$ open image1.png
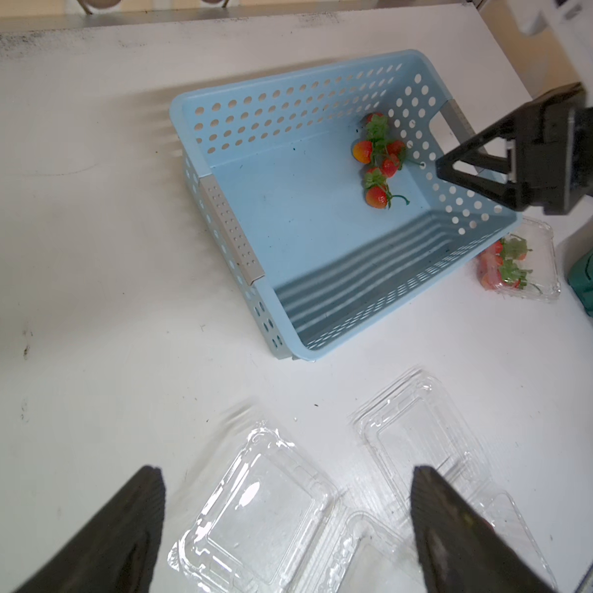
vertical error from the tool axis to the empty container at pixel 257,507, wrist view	172 millimetres down
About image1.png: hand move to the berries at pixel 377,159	107 millimetres right, 44 millimetres up, 360 millimetres forward
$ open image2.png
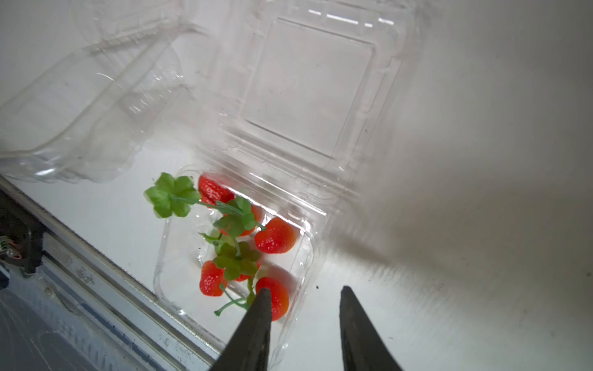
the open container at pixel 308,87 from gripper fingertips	112 millimetres
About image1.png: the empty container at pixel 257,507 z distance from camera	263 millimetres
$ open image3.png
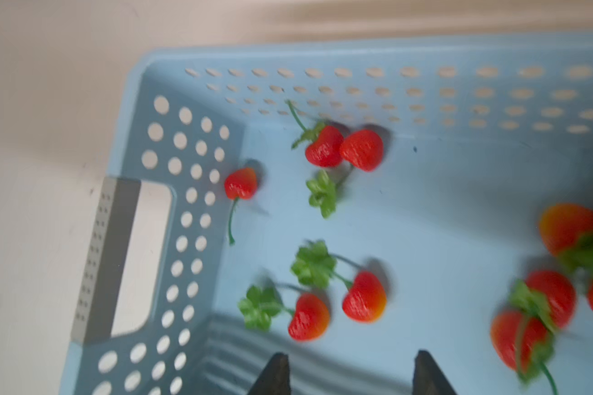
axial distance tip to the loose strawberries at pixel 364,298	72 millimetres
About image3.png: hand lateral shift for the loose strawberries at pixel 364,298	13 millimetres right
